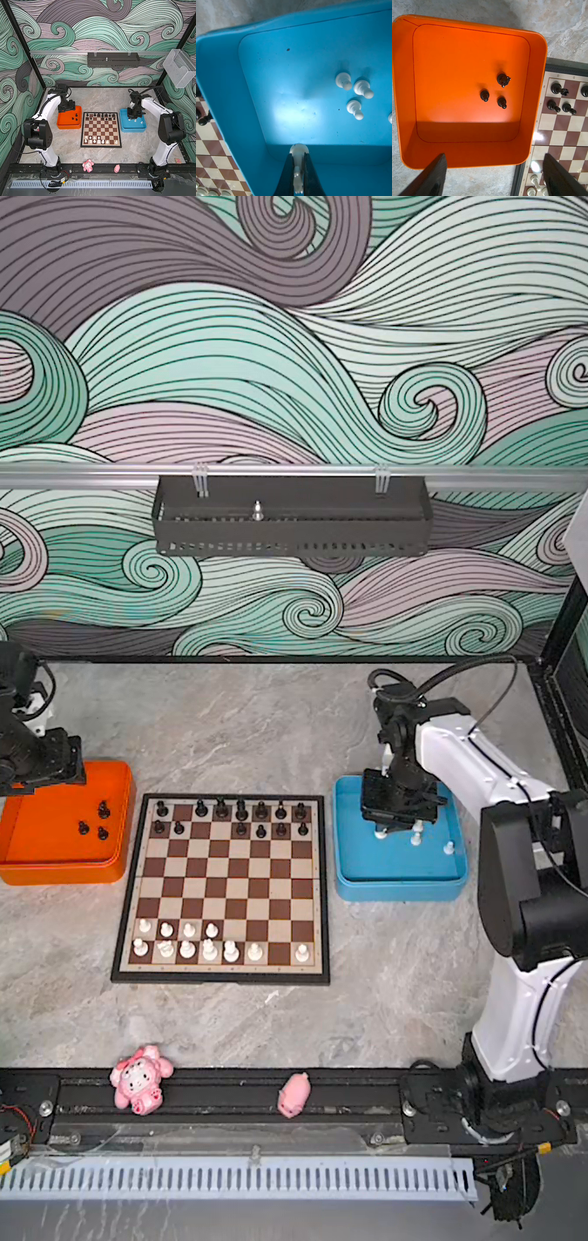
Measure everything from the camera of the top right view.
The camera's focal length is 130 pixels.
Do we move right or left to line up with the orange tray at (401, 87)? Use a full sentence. From the hand's current position, the orange tray at (401, 87) is to the left.
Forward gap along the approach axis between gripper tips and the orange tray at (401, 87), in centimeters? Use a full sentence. Ignoring sideways offset, the orange tray at (401, 87) is ahead of the fingertips along the gripper's axis by 8.4 cm.
